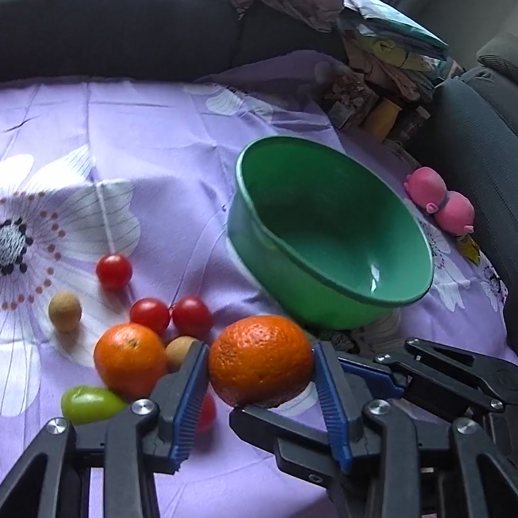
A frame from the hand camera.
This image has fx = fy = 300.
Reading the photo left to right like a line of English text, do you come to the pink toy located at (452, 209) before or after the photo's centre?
After.
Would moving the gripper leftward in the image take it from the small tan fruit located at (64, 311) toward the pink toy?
No.
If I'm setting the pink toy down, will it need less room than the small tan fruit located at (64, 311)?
No.
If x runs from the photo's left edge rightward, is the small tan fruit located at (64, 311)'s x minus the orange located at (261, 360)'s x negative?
Yes.
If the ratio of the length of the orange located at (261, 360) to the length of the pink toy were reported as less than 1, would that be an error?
No.
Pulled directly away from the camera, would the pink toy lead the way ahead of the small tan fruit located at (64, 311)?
Yes.
